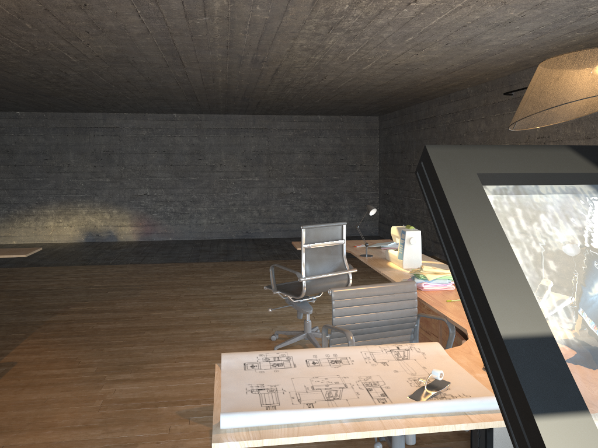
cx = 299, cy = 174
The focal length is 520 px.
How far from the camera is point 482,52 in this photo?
15.9ft

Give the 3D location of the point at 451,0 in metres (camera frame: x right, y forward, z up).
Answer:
(0.98, 3.32, 1.11)

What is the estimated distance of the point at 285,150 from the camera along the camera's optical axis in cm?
1090

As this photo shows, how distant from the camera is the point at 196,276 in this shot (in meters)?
6.75

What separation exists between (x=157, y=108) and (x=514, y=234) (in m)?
13.3

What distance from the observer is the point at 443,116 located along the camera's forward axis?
7.87 m

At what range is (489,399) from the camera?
4.95ft

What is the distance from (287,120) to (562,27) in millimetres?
7287

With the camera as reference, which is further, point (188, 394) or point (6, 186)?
point (6, 186)

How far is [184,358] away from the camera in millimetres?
3891

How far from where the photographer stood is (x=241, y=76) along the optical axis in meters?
6.14

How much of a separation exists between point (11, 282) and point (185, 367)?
12.8 feet

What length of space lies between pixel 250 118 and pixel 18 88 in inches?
184

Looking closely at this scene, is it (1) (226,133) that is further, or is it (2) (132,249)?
(1) (226,133)

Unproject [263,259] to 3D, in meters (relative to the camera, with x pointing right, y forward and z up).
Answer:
(-0.58, 8.37, -1.40)

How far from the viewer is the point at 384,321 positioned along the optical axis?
8.49 feet

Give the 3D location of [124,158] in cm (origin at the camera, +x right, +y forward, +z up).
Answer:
(-353, 1043, 30)

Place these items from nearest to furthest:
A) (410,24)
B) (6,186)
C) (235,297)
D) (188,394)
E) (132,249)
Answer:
(188,394), (410,24), (235,297), (132,249), (6,186)

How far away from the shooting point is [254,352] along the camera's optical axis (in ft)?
6.37

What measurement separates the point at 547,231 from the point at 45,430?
17.5 meters

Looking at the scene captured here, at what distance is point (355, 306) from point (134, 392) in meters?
1.72

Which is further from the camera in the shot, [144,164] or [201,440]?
[144,164]

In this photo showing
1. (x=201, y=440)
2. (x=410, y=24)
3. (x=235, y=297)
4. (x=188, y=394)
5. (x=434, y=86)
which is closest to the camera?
(x=201, y=440)
